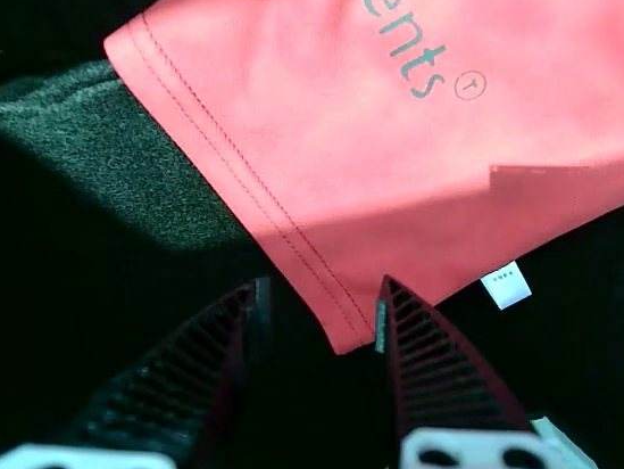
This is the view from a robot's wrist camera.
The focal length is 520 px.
<question>Give the depth of the red shirt at pixel [416, 130] relative to the camera. Tell me briefly.</question>
<answer>Depth: 18.9 centimetres.</answer>
<question>Depth ordering question: the point at [58, 2] in front of the point at [86, 323] relative to the camera?</question>
<answer>yes</answer>
<question>So which is further, the point at [338, 51] or the point at [482, 248]? Answer in a sentence.</question>
<answer>The point at [482, 248] is further away.</answer>
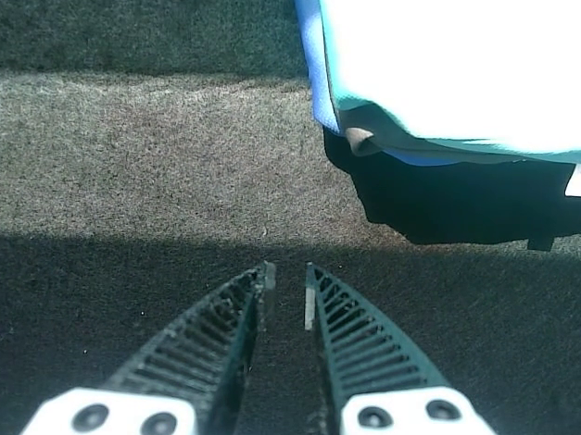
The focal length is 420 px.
<question>Give the depth of the point at [255, 56] relative to the camera. Tell me briefly.</question>
<answer>Depth: 22.8 centimetres.</answer>
<question>Depth ordering question: the point at [356, 378] in front of the point at [459, 20] relative to the camera?</question>
<answer>yes</answer>
<question>So which is further, the point at [140, 23] or the point at [329, 37]? Answer in a sentence.</question>
<answer>The point at [140, 23] is further away.</answer>
